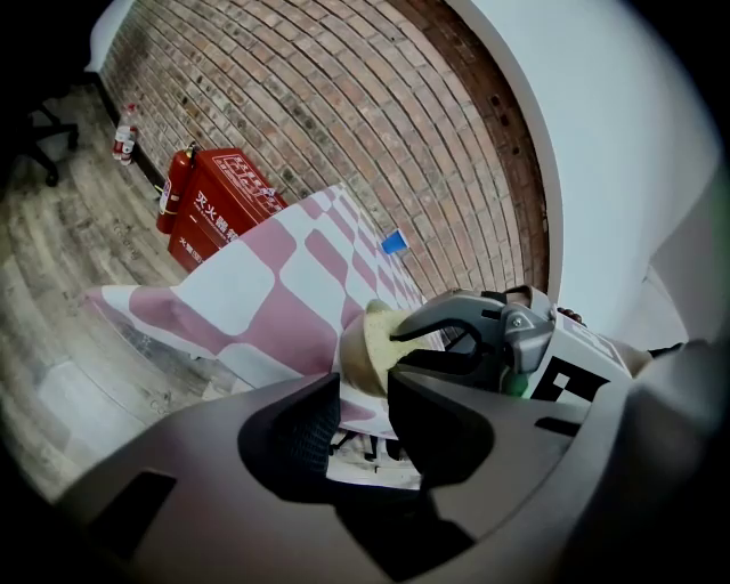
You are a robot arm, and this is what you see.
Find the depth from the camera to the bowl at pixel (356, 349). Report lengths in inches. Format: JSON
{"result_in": 6.1}
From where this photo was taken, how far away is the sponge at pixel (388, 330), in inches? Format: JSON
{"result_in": 7.8}
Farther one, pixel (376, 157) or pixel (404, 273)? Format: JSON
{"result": "pixel (404, 273)"}
